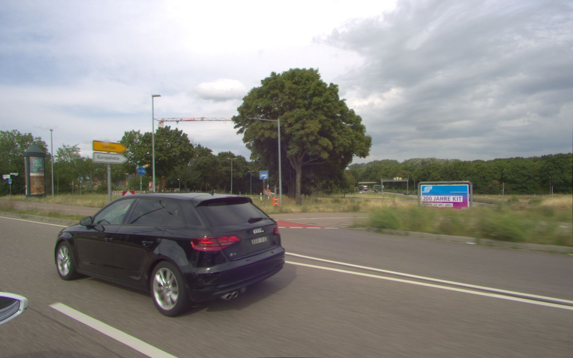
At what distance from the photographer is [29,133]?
5293cm

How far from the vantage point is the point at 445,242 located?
851cm

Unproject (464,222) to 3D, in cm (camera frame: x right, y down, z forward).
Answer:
(547, 113, 904)

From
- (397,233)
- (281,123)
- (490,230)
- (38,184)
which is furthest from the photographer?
(38,184)

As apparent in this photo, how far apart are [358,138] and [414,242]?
18.3 meters

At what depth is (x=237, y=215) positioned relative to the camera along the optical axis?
3720 mm

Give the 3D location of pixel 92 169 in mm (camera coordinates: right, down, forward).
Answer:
(-37048, -2693, 55892)

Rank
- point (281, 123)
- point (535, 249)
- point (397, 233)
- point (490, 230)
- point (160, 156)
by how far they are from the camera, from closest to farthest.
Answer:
point (535, 249)
point (490, 230)
point (397, 233)
point (281, 123)
point (160, 156)

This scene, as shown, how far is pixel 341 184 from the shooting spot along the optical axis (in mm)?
35882

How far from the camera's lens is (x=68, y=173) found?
52141mm

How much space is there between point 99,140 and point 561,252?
1516cm

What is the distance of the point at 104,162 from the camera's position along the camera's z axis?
12.0 metres

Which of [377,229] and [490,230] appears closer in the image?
[490,230]

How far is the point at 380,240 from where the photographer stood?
8.71m

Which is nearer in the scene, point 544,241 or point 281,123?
point 544,241

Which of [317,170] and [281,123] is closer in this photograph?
[281,123]

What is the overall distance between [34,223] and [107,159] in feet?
12.8

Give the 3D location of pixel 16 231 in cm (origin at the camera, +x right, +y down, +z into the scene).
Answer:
(-905, 152, 983)

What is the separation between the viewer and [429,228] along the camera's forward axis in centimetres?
951

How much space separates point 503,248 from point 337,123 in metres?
18.4

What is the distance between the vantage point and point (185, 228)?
3.59m

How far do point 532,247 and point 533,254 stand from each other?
1.47 ft

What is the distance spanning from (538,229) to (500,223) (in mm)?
908
